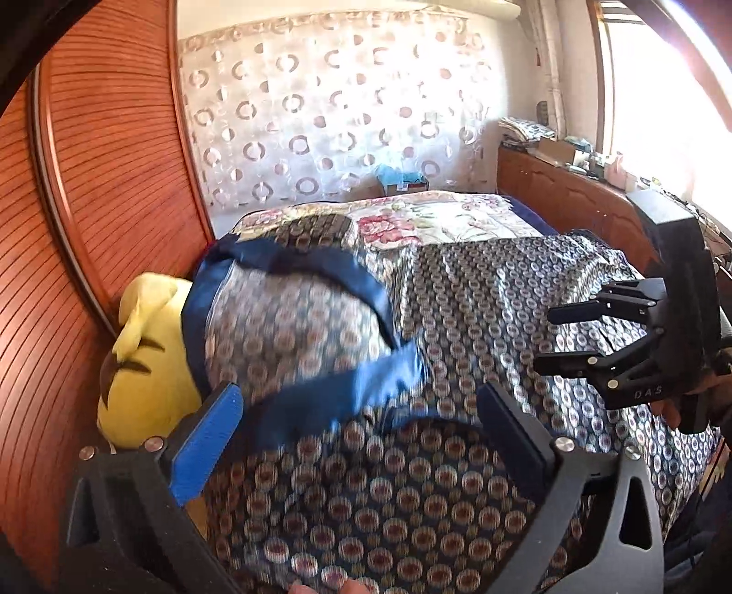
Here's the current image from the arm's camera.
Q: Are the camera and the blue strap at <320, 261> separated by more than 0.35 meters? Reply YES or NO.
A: NO
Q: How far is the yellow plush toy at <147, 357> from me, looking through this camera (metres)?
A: 0.37
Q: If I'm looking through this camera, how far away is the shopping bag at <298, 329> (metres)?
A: 0.20
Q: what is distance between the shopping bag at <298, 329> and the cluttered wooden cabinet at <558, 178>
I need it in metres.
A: 1.92
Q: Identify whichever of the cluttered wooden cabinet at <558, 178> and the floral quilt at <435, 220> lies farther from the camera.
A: cluttered wooden cabinet
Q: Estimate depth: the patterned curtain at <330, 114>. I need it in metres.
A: 1.57
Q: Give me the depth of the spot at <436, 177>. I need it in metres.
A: 1.92
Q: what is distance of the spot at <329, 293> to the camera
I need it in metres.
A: 0.22
